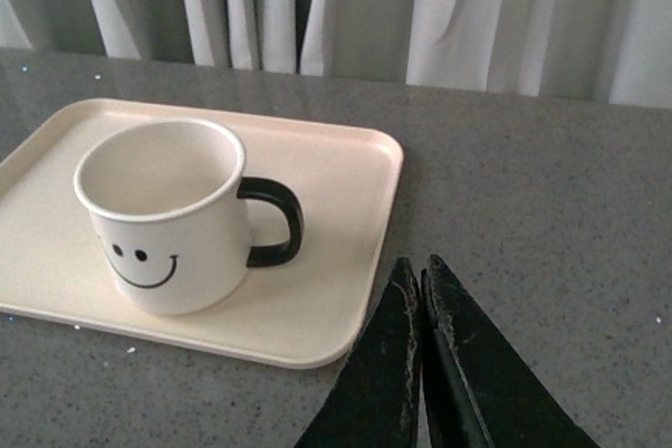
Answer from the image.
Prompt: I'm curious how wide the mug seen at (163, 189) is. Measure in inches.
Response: 3.4 inches.

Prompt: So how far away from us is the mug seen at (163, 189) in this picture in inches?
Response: 15.0 inches.

